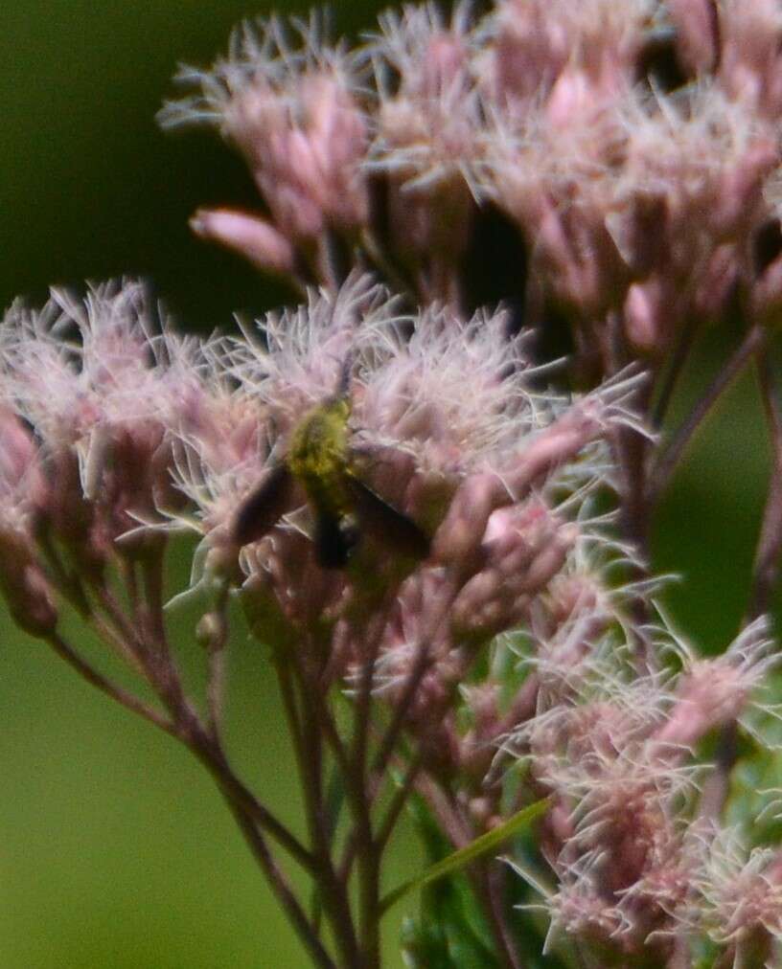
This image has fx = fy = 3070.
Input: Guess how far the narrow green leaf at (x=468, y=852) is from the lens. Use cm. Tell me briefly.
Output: Maybe 17.3 cm.
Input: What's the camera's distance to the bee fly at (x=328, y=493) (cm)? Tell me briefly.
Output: 18.1 cm, roughly.
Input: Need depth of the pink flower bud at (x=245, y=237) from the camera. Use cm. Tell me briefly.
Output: That's 21.1 cm.
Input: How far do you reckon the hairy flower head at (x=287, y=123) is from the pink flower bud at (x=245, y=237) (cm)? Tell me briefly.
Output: Around 1.0 cm.
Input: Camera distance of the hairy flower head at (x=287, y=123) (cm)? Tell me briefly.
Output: Depth: 21.5 cm.
